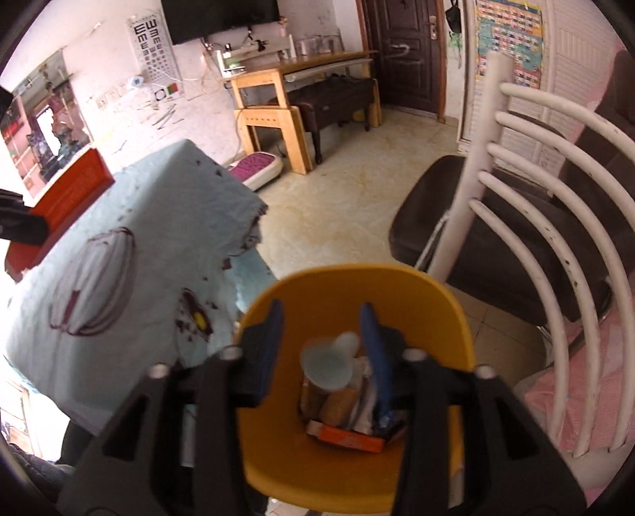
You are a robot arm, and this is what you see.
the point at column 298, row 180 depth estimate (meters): 1.536
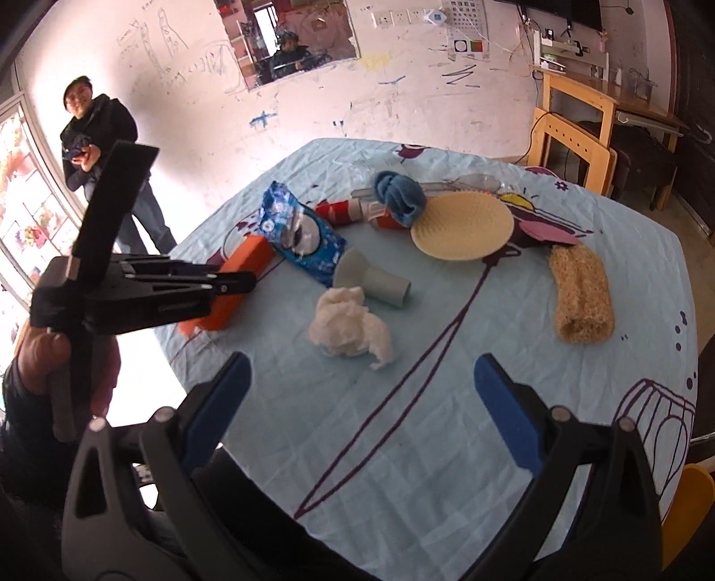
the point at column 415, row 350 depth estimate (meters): 0.165
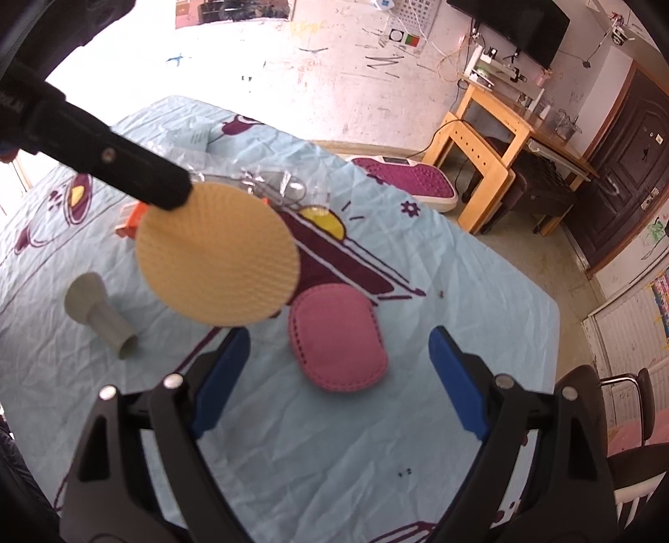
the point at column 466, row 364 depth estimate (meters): 0.082
